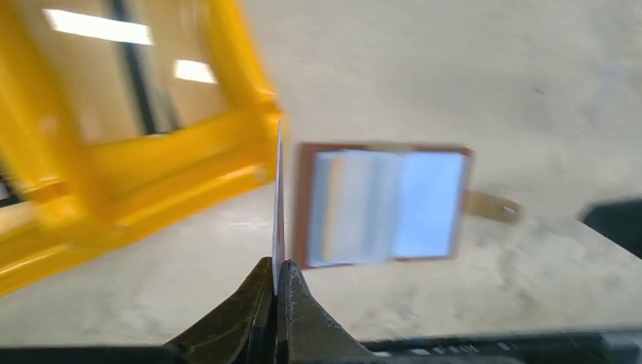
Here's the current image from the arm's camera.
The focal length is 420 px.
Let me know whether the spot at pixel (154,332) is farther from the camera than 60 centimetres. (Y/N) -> N
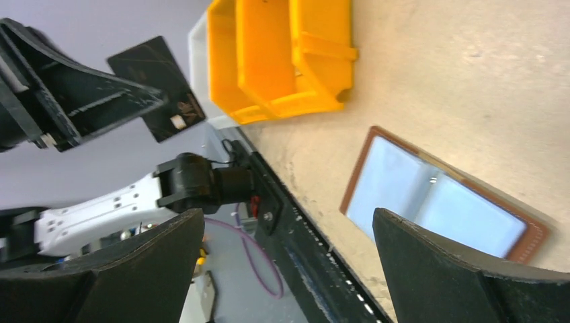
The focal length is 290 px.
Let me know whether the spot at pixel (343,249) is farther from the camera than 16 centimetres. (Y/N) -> Y
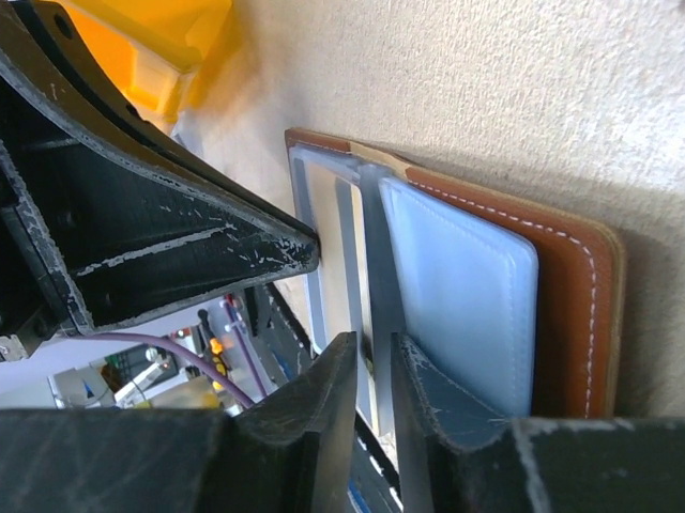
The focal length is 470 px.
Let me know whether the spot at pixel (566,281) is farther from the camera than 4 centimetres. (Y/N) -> Y
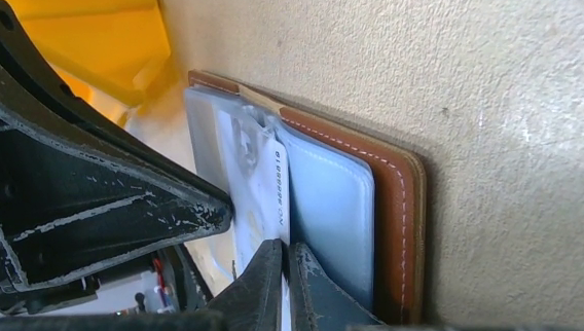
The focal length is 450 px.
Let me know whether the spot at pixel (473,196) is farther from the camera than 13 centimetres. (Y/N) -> N
